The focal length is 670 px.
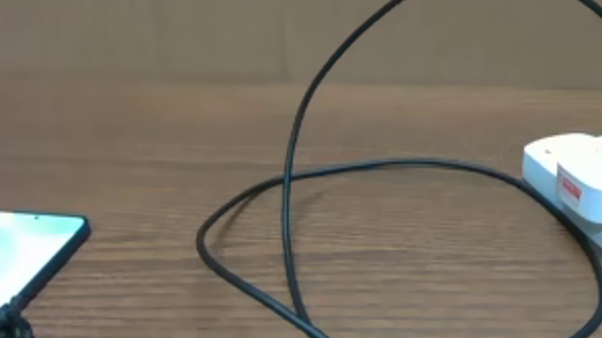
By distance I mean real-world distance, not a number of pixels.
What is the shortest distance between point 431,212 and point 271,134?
6.77 inches

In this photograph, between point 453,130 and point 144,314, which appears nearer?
point 144,314

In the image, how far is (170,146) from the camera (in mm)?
556

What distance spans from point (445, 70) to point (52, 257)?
370 mm

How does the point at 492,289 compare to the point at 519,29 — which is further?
the point at 519,29

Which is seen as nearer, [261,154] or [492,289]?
[492,289]

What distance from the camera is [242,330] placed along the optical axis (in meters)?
0.366

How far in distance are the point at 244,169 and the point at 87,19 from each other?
0.278m

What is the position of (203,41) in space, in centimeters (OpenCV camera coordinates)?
(-9.3, -12.5, 65.8)

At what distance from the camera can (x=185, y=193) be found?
19.33 inches

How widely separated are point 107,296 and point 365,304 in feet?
0.487

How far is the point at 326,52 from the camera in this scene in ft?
2.076

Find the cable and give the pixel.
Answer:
[414, 162]

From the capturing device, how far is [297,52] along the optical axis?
640 mm

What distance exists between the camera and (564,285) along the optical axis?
0.367 meters

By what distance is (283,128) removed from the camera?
22.39 inches

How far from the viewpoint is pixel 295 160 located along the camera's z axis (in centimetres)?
51.9

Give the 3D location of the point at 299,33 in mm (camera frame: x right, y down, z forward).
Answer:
(0, -129, 630)
